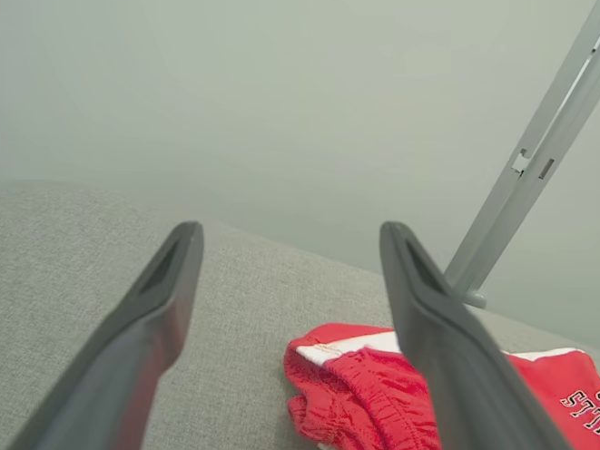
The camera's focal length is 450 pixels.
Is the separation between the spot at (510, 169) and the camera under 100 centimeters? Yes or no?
Yes

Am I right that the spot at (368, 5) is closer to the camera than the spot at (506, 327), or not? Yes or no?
No

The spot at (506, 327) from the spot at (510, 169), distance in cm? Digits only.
32.3

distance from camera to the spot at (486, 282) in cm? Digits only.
80.5

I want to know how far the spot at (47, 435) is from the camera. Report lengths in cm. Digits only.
5.6

